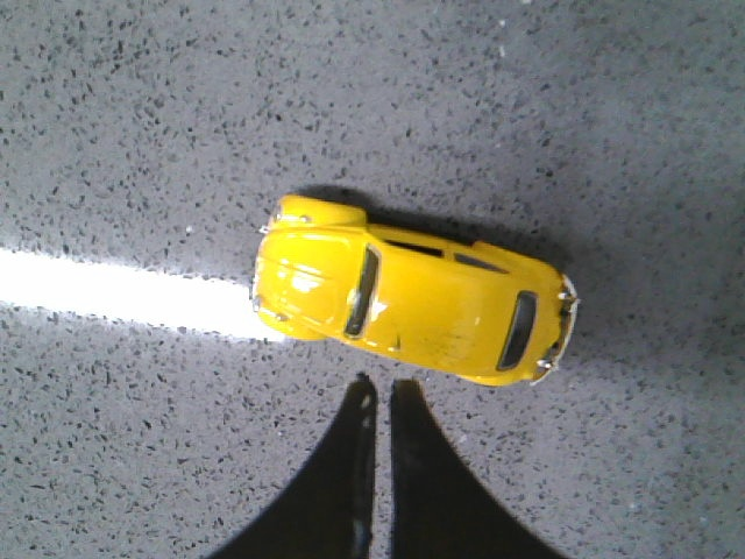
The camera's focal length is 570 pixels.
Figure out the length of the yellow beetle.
10.9 cm.
